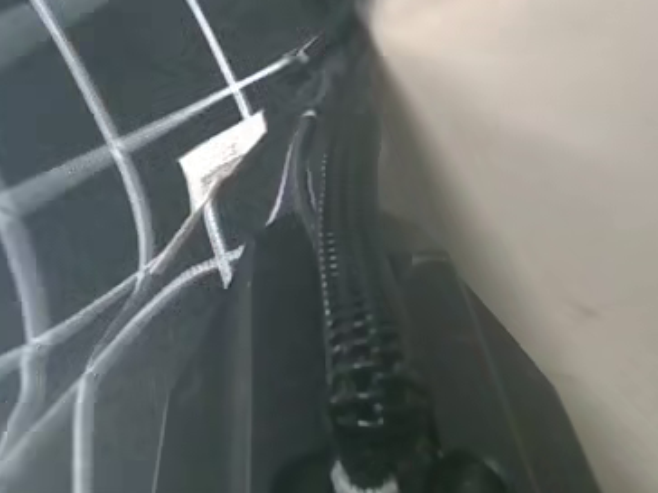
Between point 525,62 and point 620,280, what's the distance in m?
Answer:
About 0.05 meters
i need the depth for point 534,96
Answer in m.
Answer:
About 0.12 meters
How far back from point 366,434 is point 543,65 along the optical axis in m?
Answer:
About 0.06 meters
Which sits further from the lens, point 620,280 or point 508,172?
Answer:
Point 508,172
